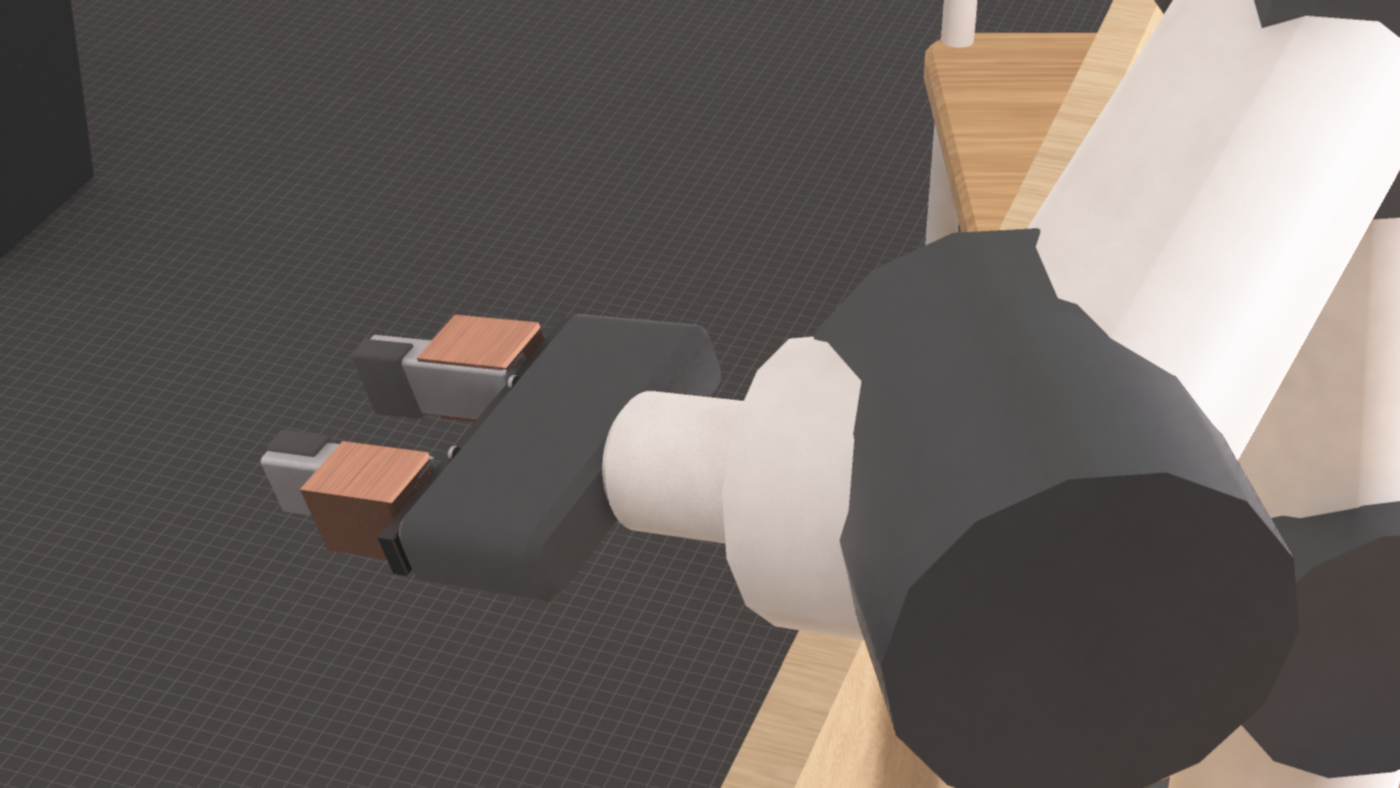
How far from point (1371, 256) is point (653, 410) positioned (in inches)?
8.93

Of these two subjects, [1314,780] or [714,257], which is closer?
[1314,780]

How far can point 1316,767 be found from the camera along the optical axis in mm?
863

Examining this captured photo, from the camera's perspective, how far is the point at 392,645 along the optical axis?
7.318 ft

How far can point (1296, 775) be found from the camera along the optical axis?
35.12 inches

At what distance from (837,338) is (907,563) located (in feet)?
0.311

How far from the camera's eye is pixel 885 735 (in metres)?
0.870

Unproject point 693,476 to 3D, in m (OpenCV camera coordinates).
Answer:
(-0.002, 0.023, 0.698)

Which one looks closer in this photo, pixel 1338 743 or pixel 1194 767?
pixel 1338 743

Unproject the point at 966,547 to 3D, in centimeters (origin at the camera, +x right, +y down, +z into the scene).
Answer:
(6.2, 3.6, 59.7)

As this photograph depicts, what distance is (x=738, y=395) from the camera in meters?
2.563

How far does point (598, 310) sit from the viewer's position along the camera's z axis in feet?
8.832

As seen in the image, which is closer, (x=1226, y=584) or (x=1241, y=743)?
(x=1226, y=584)

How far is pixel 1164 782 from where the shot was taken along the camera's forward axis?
1.022 metres

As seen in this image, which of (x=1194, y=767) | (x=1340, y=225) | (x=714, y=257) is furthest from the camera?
(x=714, y=257)

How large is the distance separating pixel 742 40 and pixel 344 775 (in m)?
1.410

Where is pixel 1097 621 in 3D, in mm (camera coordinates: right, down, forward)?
(96, 55, 616)

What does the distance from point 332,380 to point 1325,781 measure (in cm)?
178.8

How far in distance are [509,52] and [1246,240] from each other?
2582 millimetres

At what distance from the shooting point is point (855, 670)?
795mm

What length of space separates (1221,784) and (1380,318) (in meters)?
0.208

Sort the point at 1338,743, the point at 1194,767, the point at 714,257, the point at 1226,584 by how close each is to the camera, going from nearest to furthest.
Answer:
the point at 1226,584
the point at 1338,743
the point at 1194,767
the point at 714,257

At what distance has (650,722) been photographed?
84.73 inches
